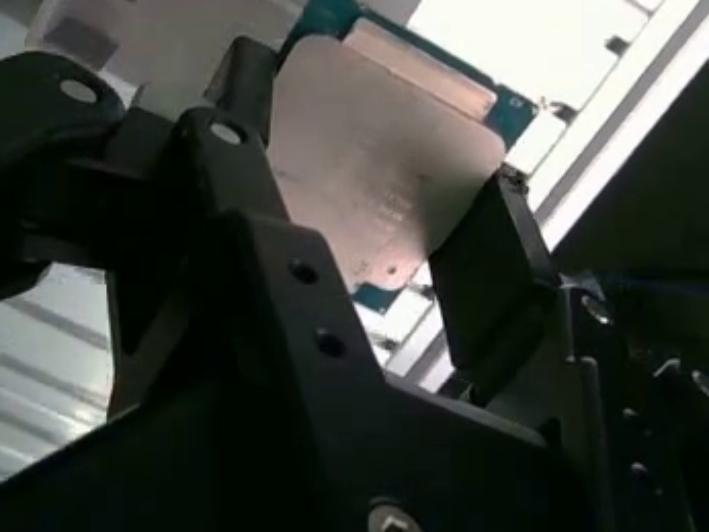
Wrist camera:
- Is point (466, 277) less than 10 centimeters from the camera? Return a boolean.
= false
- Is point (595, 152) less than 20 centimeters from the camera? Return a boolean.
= false
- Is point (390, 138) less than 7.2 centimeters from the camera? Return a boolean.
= false
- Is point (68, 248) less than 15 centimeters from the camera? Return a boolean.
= true
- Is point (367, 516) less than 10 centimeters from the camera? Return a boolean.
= true
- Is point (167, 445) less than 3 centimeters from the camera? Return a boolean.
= false
